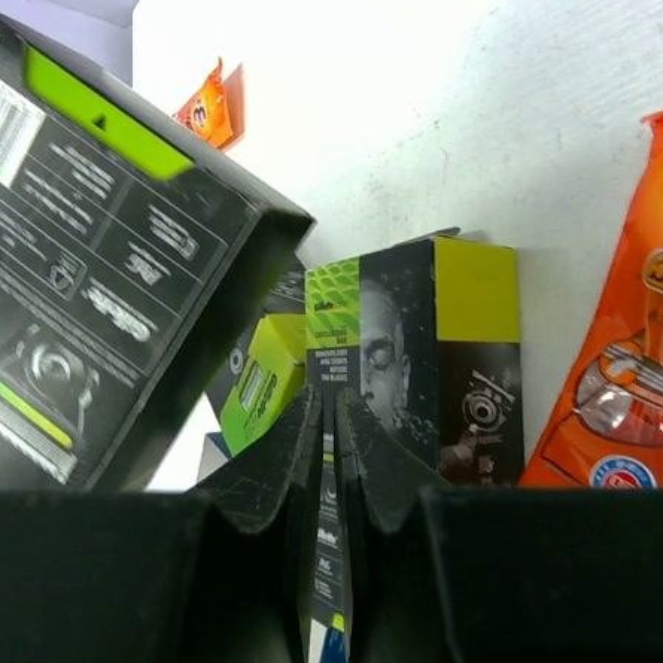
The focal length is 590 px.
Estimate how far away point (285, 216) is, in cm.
15.1
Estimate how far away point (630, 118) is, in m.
0.23
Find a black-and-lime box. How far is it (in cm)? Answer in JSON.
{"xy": [413, 322], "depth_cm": 24.6}
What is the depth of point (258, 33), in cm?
49.3
